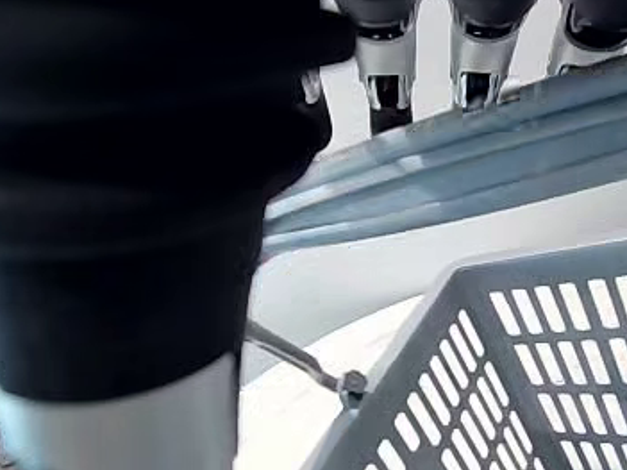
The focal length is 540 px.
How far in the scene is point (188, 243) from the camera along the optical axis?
6.9cm

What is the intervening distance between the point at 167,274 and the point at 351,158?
29 millimetres

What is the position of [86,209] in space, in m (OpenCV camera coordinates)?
(-0.025, -0.003, 0.065)

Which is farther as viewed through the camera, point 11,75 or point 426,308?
point 426,308

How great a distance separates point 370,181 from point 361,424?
0.169 meters

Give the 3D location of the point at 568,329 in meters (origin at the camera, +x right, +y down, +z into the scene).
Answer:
(0.134, 0.050, 0.266)

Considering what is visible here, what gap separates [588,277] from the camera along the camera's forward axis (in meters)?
0.243

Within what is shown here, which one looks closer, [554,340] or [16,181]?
[16,181]

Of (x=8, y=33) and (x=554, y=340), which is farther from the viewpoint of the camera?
(x=554, y=340)

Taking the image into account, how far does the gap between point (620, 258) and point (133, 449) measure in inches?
8.92

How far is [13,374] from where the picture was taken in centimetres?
7.3

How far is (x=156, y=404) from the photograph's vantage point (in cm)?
7.1

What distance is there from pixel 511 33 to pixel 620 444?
25.3 cm

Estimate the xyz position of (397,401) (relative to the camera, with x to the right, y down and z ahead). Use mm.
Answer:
(38, 75, 238)

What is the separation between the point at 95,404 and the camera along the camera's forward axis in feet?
0.234

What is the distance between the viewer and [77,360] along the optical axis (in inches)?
2.82

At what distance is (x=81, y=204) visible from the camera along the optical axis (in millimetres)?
65

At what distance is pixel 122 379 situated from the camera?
0.071m

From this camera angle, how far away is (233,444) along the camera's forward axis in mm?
81

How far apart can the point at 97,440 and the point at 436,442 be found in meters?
0.218

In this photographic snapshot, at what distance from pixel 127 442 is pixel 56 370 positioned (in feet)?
0.041
